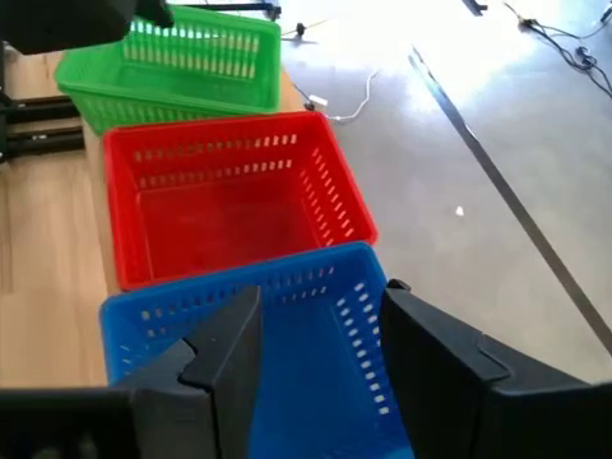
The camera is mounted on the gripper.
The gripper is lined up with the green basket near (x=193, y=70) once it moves 11.1 cm to the left and 6.0 cm up.
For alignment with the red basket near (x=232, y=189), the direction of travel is left.
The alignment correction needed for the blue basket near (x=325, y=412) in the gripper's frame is 1.3 cm to the right and 14.0 cm down.
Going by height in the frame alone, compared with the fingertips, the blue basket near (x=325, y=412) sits lower.
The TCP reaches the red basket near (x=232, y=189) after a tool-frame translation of 5.6 cm to the left, 3.3 cm down and 23.5 cm forward.
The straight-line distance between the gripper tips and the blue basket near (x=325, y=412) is 17.4 cm.
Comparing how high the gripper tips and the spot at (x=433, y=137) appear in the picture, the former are lower.
